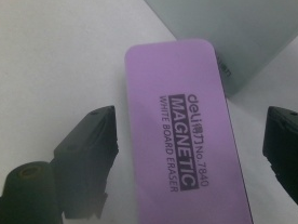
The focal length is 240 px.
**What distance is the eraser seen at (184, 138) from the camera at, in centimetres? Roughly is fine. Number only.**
11

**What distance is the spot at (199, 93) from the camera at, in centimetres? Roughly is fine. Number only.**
12

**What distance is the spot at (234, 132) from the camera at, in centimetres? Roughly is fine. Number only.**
14

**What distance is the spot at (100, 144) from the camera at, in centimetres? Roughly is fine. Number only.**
8

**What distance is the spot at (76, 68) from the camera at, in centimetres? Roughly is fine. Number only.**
16

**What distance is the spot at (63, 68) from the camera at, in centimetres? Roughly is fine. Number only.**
16

